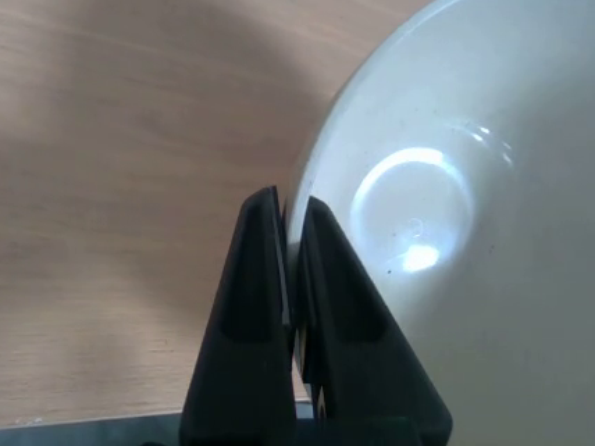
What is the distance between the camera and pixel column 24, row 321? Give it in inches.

5.1 inches

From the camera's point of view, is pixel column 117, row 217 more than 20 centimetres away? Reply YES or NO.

NO

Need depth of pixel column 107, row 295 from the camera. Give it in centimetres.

14.5 centimetres

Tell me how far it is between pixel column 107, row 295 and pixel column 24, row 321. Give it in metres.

0.026 metres

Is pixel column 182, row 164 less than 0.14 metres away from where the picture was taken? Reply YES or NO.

NO

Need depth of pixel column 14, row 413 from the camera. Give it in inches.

4.8 inches

